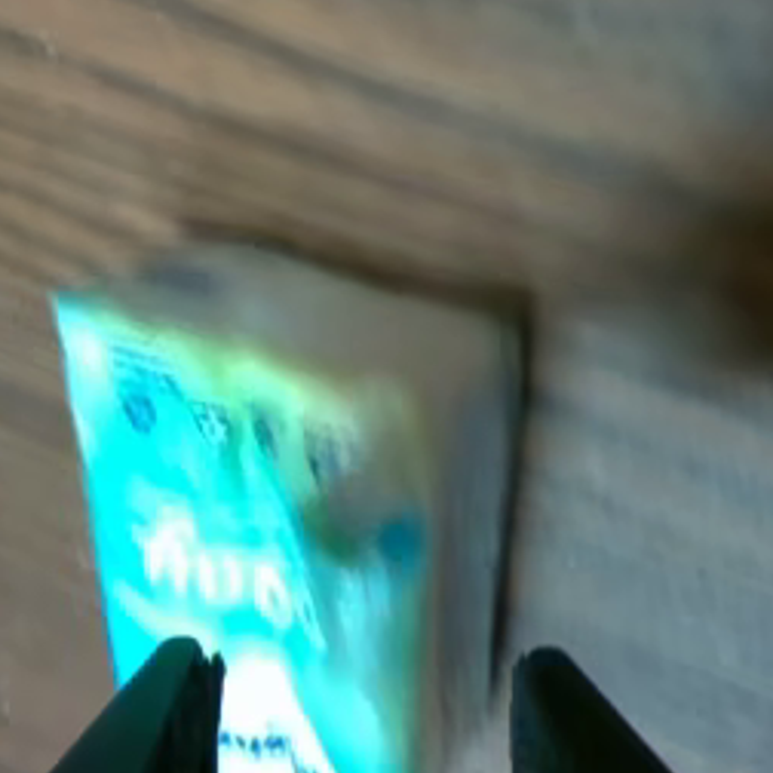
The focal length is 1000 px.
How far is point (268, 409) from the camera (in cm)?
10.5
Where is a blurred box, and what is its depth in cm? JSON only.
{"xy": [289, 535], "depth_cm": 10.9}
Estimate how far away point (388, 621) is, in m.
0.11
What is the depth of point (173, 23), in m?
0.12
